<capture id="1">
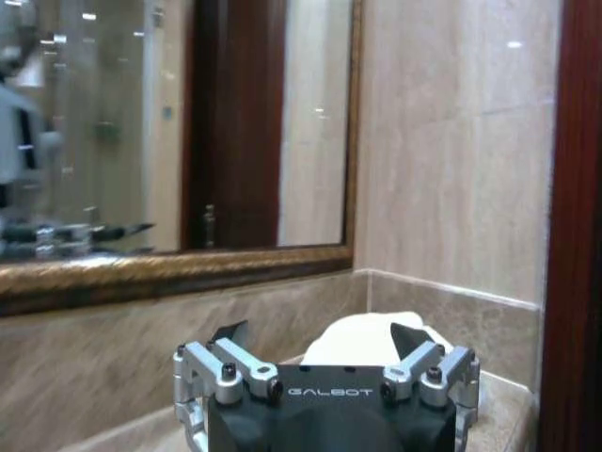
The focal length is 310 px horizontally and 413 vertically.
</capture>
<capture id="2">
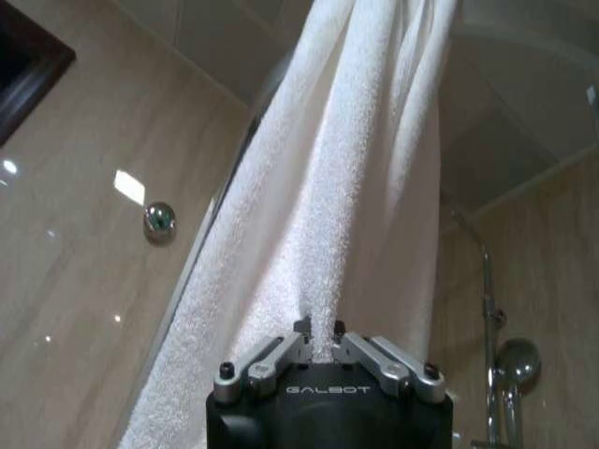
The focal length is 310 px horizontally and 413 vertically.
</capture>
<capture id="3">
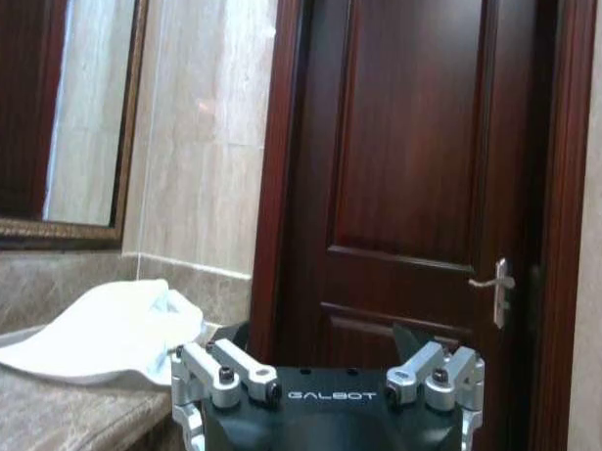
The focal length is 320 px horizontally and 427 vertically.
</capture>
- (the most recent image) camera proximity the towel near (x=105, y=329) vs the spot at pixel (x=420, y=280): towel near (x=105, y=329)
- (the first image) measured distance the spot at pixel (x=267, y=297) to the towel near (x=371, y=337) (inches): 7.7
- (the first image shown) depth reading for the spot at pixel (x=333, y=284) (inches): 28.0
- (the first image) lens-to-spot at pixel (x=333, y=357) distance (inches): 20.2
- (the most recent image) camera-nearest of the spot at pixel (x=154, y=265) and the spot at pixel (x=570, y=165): spot at pixel (x=570, y=165)
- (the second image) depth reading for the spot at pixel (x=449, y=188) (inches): 43.8
